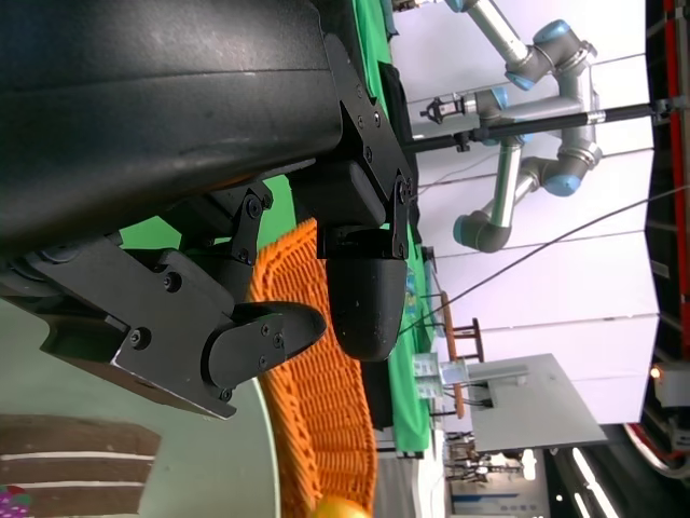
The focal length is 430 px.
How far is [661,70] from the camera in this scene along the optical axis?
372.6 cm

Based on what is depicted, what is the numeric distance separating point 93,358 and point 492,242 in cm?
148.2

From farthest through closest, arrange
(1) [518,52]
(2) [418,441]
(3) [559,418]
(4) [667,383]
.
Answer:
1. (4) [667,383]
2. (1) [518,52]
3. (3) [559,418]
4. (2) [418,441]

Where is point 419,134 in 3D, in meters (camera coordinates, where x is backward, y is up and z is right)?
(-1.575, 0.470, 0.253)

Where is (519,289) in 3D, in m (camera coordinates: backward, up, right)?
(-1.965, -0.138, 0.780)

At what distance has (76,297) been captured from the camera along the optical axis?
6.5 centimetres

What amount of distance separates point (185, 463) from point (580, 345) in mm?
2139

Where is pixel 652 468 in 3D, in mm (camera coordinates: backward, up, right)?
(-4764, -2392, 3448)

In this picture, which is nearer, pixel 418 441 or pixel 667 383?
pixel 418 441

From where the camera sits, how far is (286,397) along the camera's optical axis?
26.2 cm

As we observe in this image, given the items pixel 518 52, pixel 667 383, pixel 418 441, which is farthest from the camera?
pixel 667 383

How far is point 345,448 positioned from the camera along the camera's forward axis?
0.45 m

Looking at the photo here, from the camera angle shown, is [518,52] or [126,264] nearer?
[126,264]

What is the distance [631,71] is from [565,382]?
1241 mm

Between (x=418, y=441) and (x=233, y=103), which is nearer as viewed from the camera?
(x=233, y=103)

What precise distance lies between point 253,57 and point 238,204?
0.07m

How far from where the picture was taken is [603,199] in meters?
1.81

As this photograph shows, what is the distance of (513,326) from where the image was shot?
2027 mm

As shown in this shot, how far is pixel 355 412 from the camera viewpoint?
459 millimetres

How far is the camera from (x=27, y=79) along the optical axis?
0.160ft

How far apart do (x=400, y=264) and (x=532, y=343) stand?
2.10 metres

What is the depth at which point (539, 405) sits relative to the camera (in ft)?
4.25

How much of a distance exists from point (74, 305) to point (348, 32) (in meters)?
0.86
